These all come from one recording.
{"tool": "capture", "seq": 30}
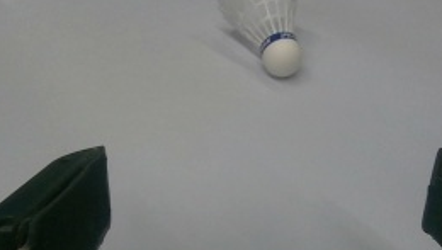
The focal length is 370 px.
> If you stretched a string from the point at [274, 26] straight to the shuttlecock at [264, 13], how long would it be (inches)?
0.5
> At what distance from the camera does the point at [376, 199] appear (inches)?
6.8
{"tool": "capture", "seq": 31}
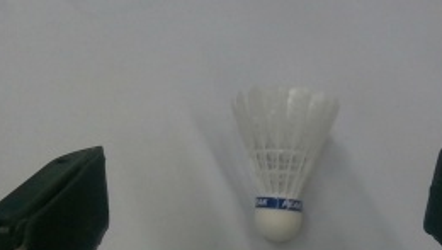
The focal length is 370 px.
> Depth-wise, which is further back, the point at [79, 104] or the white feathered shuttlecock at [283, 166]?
point at [79, 104]
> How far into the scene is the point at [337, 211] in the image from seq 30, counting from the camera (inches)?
6.6
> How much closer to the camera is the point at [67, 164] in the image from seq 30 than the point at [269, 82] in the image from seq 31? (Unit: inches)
7.3
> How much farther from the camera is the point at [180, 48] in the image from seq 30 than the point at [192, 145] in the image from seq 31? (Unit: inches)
1.7
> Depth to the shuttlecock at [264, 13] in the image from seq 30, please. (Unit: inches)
9.8
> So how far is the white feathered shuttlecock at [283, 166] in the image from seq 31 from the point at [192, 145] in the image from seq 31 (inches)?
2.5
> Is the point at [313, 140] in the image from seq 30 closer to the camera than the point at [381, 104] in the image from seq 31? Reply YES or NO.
YES
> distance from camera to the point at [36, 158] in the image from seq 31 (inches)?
8.7
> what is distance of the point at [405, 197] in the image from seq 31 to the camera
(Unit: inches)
8.9
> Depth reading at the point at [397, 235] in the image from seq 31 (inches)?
8.4
